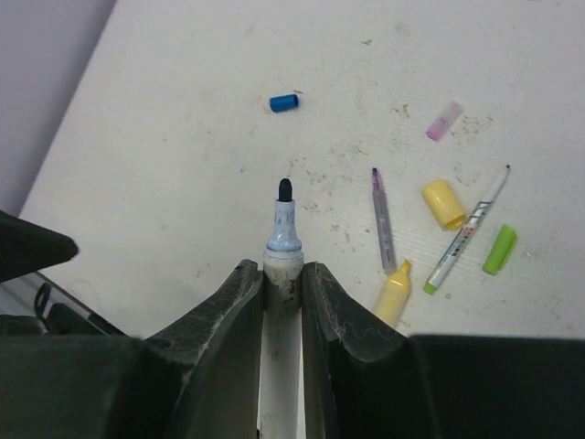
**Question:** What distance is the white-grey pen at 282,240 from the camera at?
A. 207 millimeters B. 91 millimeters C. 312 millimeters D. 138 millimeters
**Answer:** D

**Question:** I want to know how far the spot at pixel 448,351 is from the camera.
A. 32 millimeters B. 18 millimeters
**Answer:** A

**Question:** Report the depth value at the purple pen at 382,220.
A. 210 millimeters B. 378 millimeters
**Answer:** B

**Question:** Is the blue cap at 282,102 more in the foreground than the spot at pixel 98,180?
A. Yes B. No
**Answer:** A

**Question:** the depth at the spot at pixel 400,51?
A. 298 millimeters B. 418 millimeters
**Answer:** B

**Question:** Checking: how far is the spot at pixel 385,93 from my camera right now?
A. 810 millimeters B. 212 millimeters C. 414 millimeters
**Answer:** C

